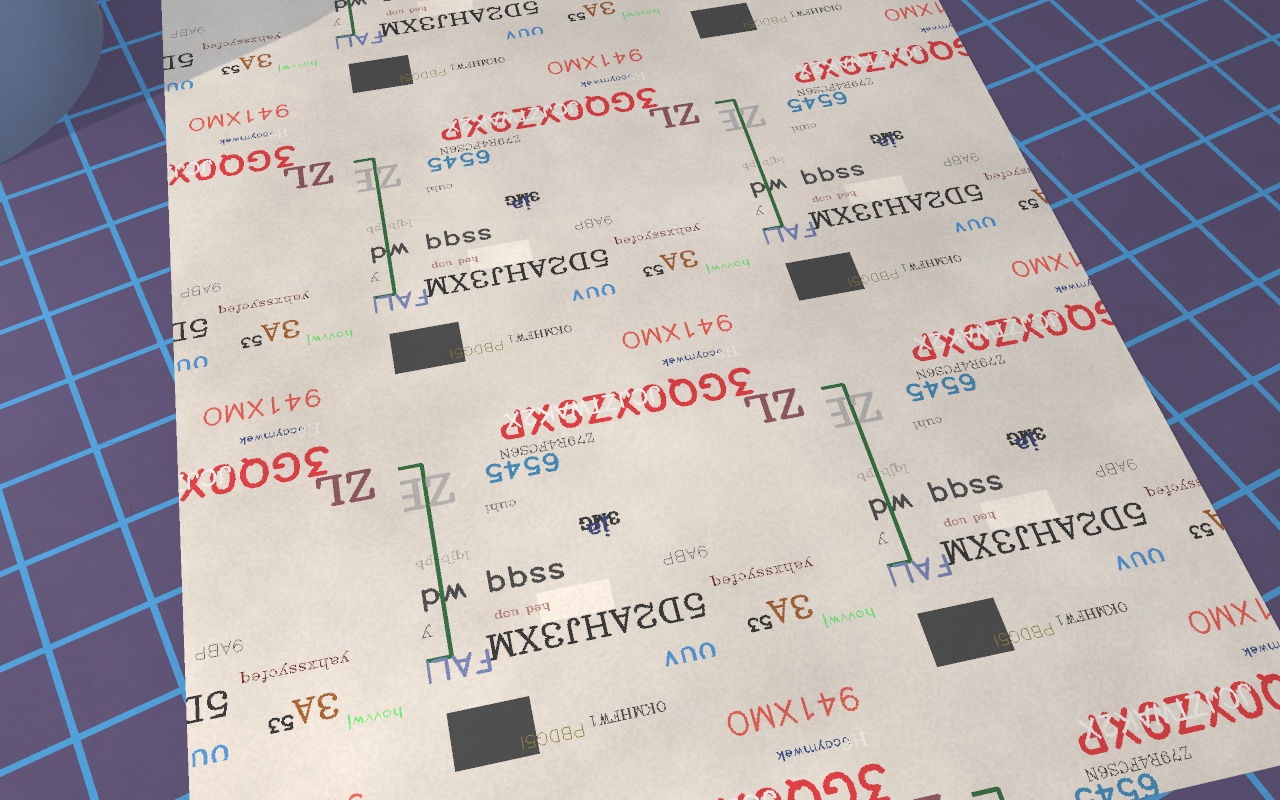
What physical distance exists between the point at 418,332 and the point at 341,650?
0.079 metres

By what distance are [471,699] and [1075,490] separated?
13.2 centimetres

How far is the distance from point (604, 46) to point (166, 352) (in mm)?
142

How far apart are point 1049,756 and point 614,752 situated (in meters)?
0.081

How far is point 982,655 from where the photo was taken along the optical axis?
0.879ft

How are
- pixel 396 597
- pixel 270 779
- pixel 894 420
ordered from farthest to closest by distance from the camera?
pixel 894 420
pixel 396 597
pixel 270 779

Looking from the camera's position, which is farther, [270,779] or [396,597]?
[396,597]

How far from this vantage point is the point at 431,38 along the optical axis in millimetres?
374

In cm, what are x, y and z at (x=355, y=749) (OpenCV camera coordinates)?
(-5.3, 6.5, 25.8)

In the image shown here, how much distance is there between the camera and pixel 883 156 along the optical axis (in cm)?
34.6

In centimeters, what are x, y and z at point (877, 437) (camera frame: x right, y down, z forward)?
(5.1, 0.8, 29.7)

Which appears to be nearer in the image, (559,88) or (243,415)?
(243,415)

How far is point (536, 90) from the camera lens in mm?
362

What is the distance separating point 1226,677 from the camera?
0.265 m

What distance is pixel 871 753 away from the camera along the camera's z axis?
0.257 meters

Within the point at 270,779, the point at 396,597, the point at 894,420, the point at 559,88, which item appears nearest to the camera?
the point at 270,779

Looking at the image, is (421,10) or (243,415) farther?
(421,10)

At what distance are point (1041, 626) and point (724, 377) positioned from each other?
3.38 inches

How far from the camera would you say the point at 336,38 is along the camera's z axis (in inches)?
14.74

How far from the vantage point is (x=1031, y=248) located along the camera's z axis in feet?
1.077

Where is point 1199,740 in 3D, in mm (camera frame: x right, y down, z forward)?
(104, 64, 258)

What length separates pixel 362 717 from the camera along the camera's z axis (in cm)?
26.2

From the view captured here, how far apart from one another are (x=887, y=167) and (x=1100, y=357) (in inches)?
2.86
